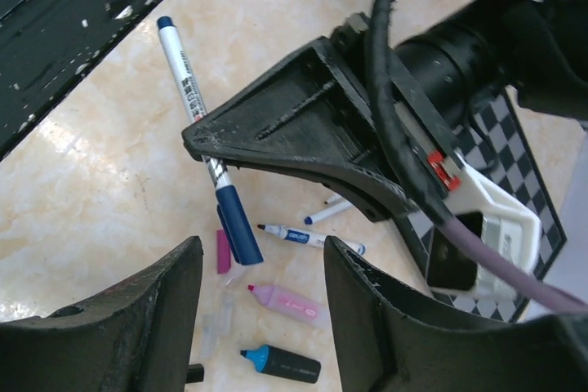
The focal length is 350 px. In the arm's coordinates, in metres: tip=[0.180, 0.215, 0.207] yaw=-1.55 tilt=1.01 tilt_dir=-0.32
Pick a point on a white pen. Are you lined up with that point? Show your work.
White pen: at (311, 238)
Going straight down, the gripper lands at: (238, 243)
Offset right in the image: about 0.152 m
Offset up in the image: about -0.010 m
Image right, in the arm's axes = (cos(yaw), sin(yaw)) = (cos(-1.55), sin(-1.55)) = (0.021, -1.000)
Image up, in the arm's axes = (-sin(yaw), cos(yaw)) = (1.000, 0.021)
Move = offset right * image right + offset up * image up = 0.152 * (0.021, -1.000) + (-0.010) * (1.000, 0.021) = (-0.007, -0.152) m
Goal = tip + move = (0.180, 0.215) + (-0.007, -0.152) = (0.173, 0.063) m
Length of the move = sqrt((-0.007)^2 + (-0.152)^2) = 0.152 m
Lined up (within 0.02 m)? 0.152 >= 0.02, so no
